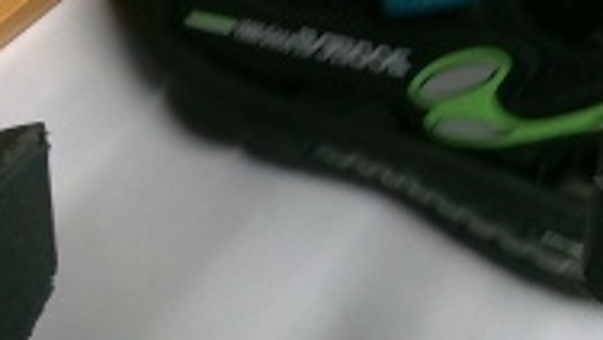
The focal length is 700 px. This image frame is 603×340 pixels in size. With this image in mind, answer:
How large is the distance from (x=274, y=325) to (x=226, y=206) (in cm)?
3.4

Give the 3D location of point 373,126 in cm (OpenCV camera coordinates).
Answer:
(1.8, -1.1, 17.4)

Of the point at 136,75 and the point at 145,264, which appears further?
the point at 136,75

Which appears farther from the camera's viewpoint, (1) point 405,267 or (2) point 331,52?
(1) point 405,267

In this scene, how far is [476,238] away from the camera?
19.3cm

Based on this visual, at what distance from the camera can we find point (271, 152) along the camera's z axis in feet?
0.656

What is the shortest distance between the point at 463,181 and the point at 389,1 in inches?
2.05

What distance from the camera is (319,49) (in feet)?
0.529

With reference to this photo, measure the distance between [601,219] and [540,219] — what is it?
8.2cm

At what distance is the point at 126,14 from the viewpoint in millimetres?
188

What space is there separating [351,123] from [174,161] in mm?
53

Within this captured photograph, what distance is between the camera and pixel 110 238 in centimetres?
18.2

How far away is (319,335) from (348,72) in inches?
2.60

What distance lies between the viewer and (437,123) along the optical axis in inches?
6.47

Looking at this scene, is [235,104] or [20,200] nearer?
[20,200]

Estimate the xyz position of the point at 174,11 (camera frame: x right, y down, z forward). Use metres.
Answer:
(-0.033, -0.042, 0.178)

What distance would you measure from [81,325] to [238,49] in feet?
0.257

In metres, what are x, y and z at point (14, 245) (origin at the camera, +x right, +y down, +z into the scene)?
(-0.035, 0.009, 0.084)

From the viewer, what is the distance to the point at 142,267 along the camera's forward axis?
180mm

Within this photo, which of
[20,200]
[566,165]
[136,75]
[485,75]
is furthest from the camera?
[136,75]

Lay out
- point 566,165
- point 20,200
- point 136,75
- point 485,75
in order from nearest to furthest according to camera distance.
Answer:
1. point 20,200
2. point 485,75
3. point 566,165
4. point 136,75

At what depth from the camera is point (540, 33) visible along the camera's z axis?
0.145 meters

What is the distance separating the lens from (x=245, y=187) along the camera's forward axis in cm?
19.4
